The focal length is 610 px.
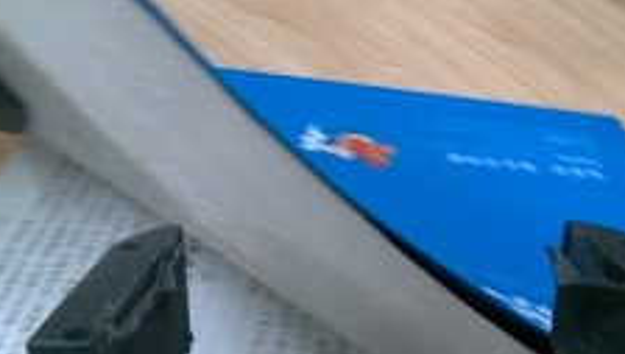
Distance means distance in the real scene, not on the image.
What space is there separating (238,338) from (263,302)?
1.6 cm

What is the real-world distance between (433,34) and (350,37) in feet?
0.156

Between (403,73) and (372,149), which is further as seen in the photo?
(403,73)

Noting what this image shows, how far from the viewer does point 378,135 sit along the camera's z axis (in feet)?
0.770

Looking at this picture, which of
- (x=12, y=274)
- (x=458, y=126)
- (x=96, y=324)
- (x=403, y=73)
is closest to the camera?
(x=96, y=324)

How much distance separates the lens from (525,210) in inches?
8.20

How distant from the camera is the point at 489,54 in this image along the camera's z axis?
332 mm

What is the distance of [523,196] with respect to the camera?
0.699 ft

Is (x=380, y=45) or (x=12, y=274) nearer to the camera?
(x=12, y=274)

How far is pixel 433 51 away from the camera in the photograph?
1.087 feet

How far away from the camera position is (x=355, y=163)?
223 millimetres

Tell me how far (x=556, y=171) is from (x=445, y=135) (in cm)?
4.3

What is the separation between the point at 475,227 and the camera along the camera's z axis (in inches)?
7.94

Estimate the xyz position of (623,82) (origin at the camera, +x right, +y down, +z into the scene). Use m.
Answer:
(0.163, -0.050, 0.319)

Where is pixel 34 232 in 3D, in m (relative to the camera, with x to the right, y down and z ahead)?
(-0.105, 0.021, 0.230)

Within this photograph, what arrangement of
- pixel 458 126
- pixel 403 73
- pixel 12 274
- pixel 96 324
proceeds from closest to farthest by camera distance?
pixel 96 324 < pixel 12 274 < pixel 458 126 < pixel 403 73

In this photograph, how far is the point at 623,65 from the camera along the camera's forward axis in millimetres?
330

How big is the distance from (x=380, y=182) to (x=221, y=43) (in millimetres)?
152

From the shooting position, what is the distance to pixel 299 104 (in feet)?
0.814

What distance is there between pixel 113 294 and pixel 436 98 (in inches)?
7.87

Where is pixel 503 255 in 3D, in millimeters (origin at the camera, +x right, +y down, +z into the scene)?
(62, 25, 193)

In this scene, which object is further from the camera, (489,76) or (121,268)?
(489,76)
